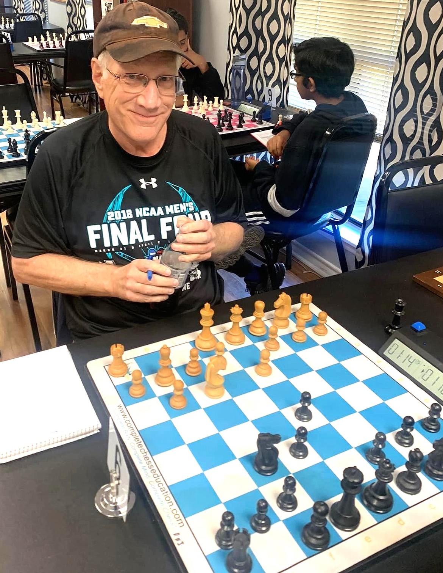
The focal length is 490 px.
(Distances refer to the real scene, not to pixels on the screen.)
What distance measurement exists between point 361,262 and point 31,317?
5.95ft

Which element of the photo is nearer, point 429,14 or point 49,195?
point 49,195

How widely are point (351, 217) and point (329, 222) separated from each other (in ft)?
1.94

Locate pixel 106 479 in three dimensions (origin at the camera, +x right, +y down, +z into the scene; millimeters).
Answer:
(-181, 305, 769)

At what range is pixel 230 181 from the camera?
1467 mm

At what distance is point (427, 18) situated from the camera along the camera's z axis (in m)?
2.16

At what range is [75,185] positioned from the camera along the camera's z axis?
125 cm

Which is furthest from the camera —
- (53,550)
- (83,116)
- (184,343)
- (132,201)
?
(83,116)

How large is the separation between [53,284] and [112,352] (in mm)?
365

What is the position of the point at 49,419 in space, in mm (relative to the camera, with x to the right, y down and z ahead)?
(-301, 232, 852)

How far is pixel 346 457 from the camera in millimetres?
824

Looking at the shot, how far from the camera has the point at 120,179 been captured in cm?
128

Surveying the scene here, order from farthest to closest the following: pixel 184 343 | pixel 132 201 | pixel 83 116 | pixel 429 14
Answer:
pixel 83 116
pixel 429 14
pixel 132 201
pixel 184 343

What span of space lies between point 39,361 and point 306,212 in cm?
163

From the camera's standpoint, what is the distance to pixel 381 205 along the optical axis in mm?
1645

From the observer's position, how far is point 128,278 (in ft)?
3.67

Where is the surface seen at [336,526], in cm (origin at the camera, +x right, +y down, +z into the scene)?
(17, 35, 71)

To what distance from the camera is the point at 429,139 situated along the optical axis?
7.50 ft

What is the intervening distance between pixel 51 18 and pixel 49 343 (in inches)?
282

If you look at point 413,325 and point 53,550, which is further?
point 413,325

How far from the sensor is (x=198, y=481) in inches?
30.0

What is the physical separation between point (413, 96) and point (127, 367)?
204cm
